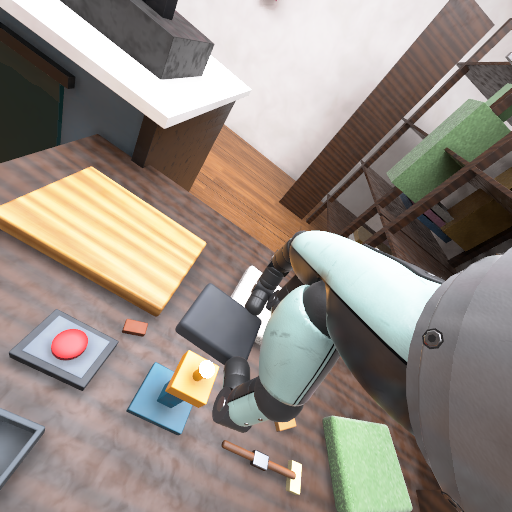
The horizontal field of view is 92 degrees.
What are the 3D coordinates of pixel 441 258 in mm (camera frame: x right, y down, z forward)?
(1617, 22, 2129)

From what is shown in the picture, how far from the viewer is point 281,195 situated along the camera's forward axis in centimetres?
341.7

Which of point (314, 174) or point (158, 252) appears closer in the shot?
point (158, 252)

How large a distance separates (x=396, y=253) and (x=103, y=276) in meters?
1.51

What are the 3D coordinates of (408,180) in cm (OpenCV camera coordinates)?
(114.4, -56.6, 183.2)

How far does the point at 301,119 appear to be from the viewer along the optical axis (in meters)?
3.52

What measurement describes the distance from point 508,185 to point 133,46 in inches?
94.88

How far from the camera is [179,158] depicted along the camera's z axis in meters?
1.28

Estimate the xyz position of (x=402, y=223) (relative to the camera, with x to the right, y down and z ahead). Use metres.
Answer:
(0.979, -0.217, 1.632)

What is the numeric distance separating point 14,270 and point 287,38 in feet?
12.50

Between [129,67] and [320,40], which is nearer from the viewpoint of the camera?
[129,67]

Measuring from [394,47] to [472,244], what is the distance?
2.50m

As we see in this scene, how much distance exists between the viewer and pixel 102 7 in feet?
2.59

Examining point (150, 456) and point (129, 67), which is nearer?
point (150, 456)

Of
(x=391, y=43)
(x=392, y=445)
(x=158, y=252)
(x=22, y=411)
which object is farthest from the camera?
(x=391, y=43)

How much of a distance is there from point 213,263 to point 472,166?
153.3 centimetres

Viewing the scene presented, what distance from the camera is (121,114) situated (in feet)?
2.80

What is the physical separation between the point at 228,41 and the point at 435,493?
14.283ft

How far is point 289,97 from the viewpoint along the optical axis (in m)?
3.39

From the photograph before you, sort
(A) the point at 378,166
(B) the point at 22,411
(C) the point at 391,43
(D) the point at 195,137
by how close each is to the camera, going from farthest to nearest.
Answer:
(A) the point at 378,166
(C) the point at 391,43
(D) the point at 195,137
(B) the point at 22,411

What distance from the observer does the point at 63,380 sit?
45.3 centimetres

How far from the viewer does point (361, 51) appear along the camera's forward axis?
9.673 ft

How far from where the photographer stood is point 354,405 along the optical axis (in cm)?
83.4
